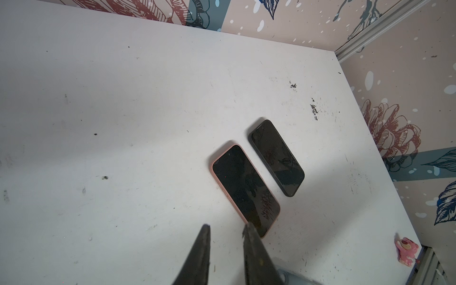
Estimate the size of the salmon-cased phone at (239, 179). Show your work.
Real span: about 14.6 cm
Endpoints: (222, 154), (271, 226)
Apparent span = sqrt((271 - 222)^2 + (226 - 154)^2) = 87 px
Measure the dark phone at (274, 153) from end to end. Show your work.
Real span: about 15.1 cm
Endpoints: (257, 127), (298, 188)
Apparent span = sqrt((298 - 257)^2 + (188 - 127)^2) = 73 px
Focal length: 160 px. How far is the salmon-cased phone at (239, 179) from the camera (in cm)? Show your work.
Depth = focal length * real span / apparent span = 160 * 14.6 / 87 = 26.9 cm
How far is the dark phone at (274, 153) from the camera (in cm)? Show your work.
Depth = focal length * real span / apparent span = 160 * 15.1 / 73 = 33.1 cm
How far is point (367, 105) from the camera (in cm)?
63.0
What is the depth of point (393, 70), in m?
0.552
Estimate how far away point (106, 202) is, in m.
0.201
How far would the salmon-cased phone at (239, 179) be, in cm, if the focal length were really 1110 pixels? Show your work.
Depth = focal length * real span / apparent span = 1110 * 14.6 / 87 = 186.3 cm
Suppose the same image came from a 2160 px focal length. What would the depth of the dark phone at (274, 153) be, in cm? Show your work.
Depth = focal length * real span / apparent span = 2160 * 15.1 / 73 = 446.8 cm
